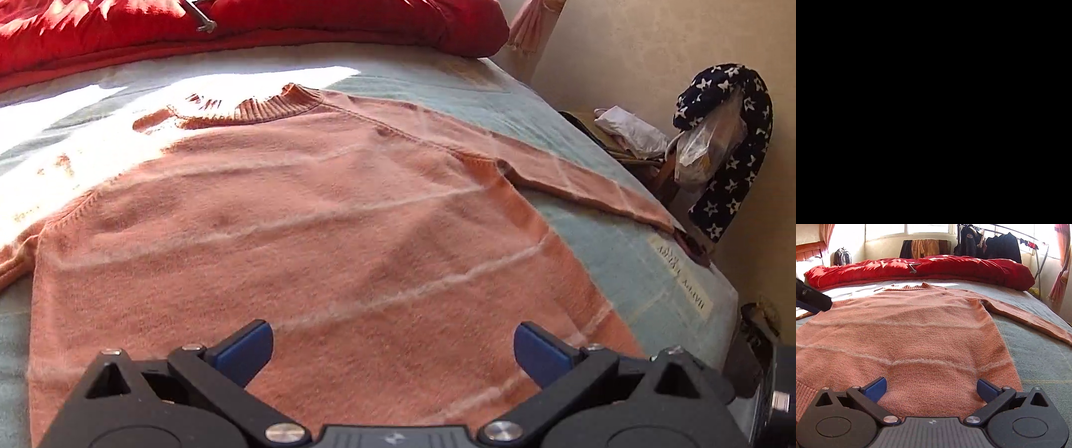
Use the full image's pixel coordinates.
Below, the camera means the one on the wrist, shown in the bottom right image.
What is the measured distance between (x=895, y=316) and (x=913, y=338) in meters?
0.083

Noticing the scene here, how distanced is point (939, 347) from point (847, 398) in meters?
0.143

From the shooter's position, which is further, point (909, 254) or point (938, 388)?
point (909, 254)

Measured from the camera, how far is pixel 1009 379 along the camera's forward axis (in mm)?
145

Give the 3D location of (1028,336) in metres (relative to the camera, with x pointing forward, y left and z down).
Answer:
(0.249, -0.199, -0.002)

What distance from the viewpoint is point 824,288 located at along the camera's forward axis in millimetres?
792

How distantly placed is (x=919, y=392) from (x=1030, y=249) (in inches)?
120.23

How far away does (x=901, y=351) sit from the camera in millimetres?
189

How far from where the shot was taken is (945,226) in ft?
6.274

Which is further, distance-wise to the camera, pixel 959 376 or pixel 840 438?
pixel 959 376

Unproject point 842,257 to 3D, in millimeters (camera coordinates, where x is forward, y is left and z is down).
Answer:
(1368, 1206, -1085)

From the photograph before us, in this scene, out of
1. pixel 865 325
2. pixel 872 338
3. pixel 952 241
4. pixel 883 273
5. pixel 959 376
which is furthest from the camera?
pixel 952 241

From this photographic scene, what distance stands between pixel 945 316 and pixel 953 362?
0.127 metres

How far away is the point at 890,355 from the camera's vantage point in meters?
0.183

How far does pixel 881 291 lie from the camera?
1.613ft

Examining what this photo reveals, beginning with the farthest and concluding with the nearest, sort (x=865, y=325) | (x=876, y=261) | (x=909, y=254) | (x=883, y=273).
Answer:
1. (x=909, y=254)
2. (x=876, y=261)
3. (x=883, y=273)
4. (x=865, y=325)

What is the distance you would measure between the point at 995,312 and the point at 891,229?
2.635m

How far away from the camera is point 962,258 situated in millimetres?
746

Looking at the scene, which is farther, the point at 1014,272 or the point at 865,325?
the point at 1014,272

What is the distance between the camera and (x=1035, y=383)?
14.9 centimetres

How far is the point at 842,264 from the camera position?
1.391 m

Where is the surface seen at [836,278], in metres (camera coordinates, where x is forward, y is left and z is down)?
(0.778, 0.706, -0.438)

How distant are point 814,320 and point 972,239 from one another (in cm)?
158.6
